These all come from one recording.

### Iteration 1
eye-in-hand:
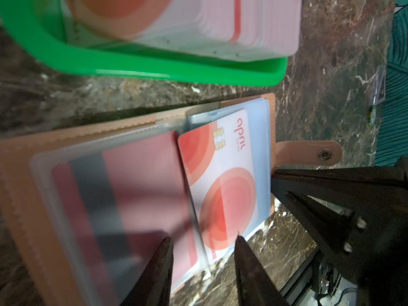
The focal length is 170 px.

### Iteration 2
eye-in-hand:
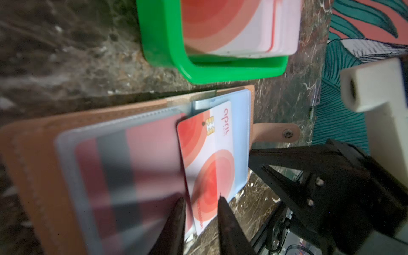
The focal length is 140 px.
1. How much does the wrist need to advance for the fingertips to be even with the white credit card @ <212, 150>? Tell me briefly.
Roughly 0.9 in.
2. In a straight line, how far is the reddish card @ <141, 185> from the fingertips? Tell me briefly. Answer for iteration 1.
1.8 in from the fingertips.
